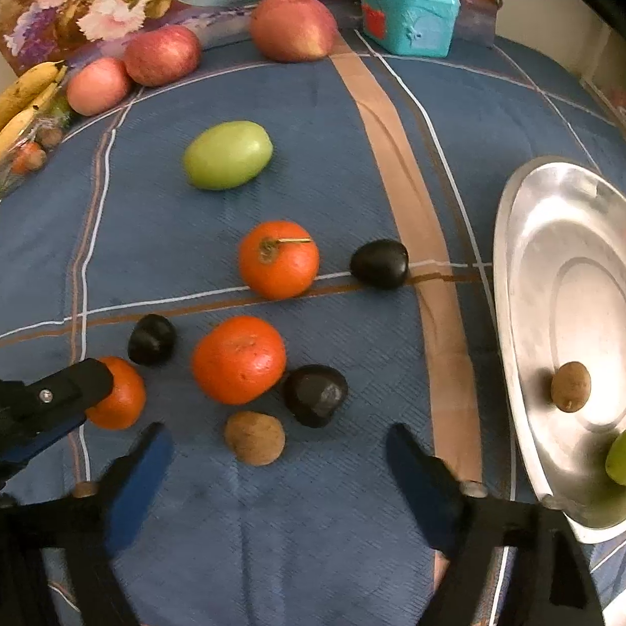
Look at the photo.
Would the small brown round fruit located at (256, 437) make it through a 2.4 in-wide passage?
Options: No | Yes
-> Yes
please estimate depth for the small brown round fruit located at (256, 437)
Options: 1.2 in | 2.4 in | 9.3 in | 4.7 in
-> 4.7 in
